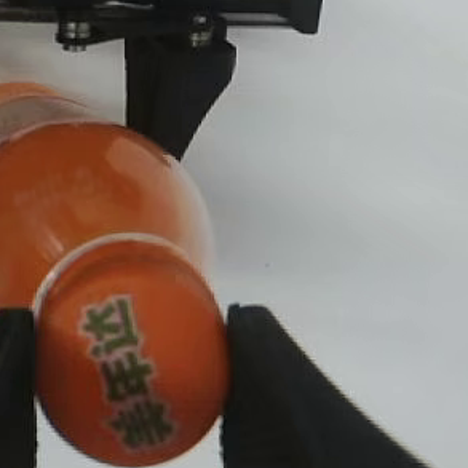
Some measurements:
the small orange cap at pixel (131, 331) distance from lens	10.6 centimetres.
true width of the small orange cap at pixel (131, 331)	2.7 centimetres.
